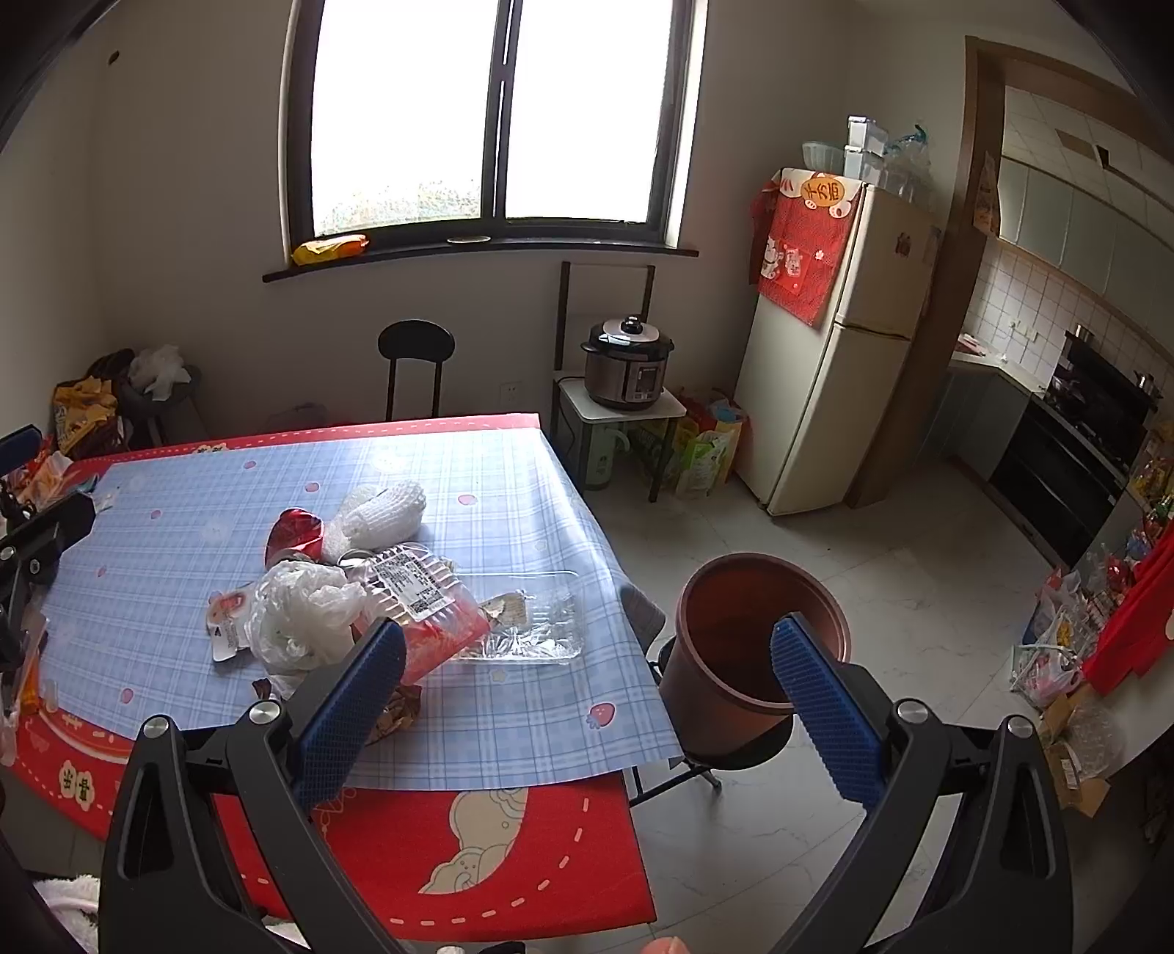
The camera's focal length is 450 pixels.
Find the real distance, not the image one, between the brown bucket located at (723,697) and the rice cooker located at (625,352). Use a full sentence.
From the brown bucket located at (723,697) to the rice cooker located at (625,352) it is 1.103 metres.
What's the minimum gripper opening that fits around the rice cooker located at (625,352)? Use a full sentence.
In reality, the rice cooker located at (625,352) is 0.270 metres wide.
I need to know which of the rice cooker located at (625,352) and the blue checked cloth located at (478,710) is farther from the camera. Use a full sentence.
Of the pair the rice cooker located at (625,352) and the blue checked cloth located at (478,710), the one farther out is the rice cooker.
